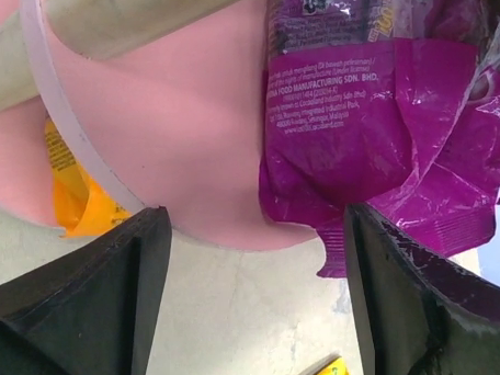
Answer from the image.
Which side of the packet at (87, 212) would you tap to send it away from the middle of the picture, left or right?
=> Right
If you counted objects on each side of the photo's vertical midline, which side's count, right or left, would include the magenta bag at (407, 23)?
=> Right
